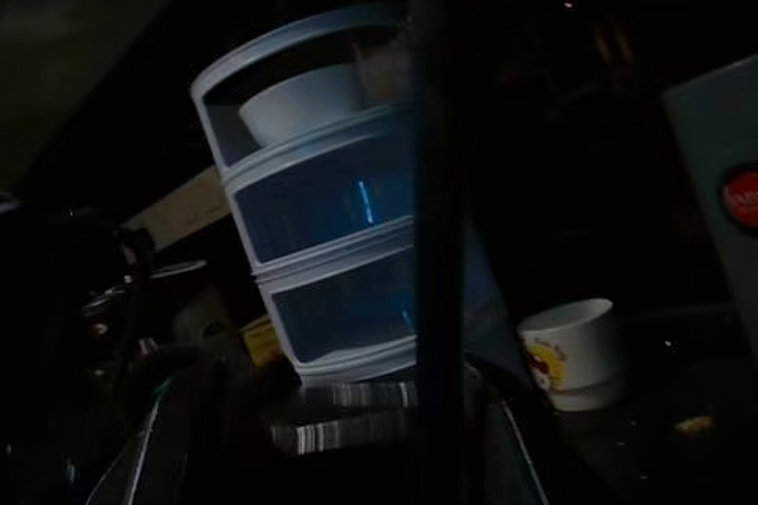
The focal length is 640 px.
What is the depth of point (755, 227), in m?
0.394
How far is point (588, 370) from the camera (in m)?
0.545
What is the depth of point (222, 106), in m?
0.638
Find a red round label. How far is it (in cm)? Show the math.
Location: (757, 200)
Edge pixels: (756, 170), (756, 228)
Size in the image = 228 − 170 = 58 px
Actual size ≈ 3.6 cm
Depth = focal length × actual size / size in the image = 640 × 3.6 / 58 = 39.7 cm
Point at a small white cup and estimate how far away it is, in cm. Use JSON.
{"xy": [573, 339], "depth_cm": 54.4}
